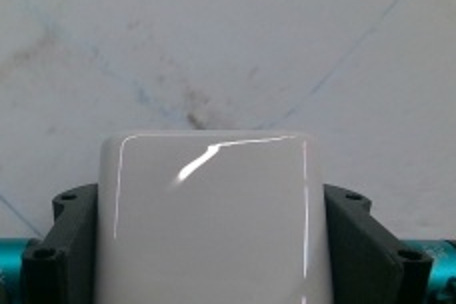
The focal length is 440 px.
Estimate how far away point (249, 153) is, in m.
0.093
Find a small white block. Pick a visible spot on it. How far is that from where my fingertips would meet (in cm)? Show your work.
Where the fingertips would meet: at (205, 242), depth ≈ 11.4 cm
Small white block: at (213, 293), depth ≈ 8.6 cm
Ahead = object depth - fingertip depth = 8.6 - 11.4 = -2.8 cm
Right of the fingertips ≈ -0.1 cm
Down from the fingertips ≈ 0.8 cm
Total distance = √(ahead² + right² + down²) = √((-2.8)² + (-0.1)² + 0.8²) = 2.9 cm
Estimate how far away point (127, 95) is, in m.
0.140
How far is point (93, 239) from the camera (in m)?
0.092
